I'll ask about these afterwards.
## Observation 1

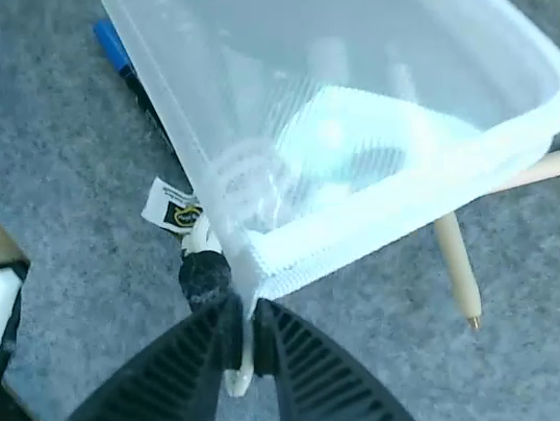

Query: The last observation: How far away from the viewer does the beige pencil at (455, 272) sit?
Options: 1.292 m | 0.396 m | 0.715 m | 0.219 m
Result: 0.219 m
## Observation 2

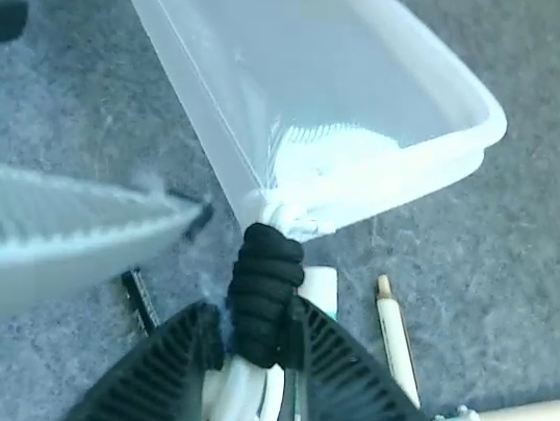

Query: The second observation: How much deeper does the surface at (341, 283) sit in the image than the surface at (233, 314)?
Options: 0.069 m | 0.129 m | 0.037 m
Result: 0.129 m
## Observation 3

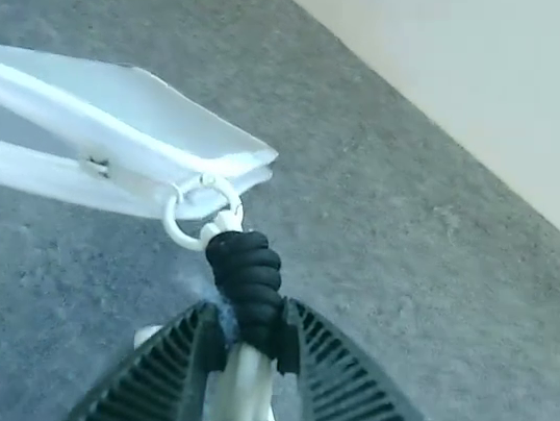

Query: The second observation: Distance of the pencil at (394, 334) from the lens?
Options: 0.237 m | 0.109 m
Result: 0.237 m
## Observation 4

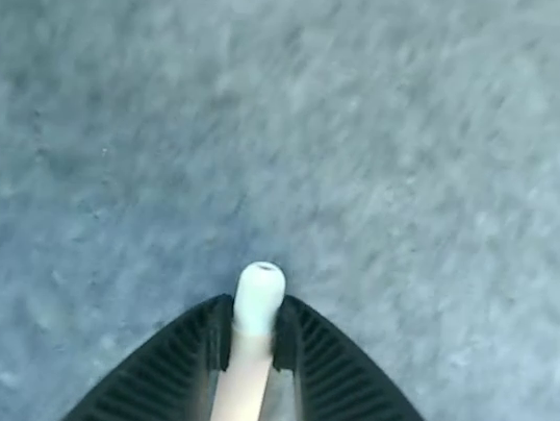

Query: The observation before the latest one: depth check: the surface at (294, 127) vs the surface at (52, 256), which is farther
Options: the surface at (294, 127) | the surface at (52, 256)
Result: the surface at (294, 127)
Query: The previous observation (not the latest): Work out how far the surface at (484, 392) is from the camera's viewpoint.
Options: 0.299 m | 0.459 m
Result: 0.299 m
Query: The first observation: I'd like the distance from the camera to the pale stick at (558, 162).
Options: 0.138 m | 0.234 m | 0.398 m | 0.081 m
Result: 0.234 m
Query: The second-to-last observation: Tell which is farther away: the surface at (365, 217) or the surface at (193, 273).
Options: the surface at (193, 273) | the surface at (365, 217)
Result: the surface at (365, 217)
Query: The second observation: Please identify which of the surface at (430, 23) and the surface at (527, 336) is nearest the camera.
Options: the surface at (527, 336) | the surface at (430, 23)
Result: the surface at (527, 336)
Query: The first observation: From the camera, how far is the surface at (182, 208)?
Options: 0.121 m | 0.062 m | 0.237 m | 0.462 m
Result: 0.237 m
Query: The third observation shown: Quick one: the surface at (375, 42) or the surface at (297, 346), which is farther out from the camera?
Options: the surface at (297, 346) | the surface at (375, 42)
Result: the surface at (375, 42)
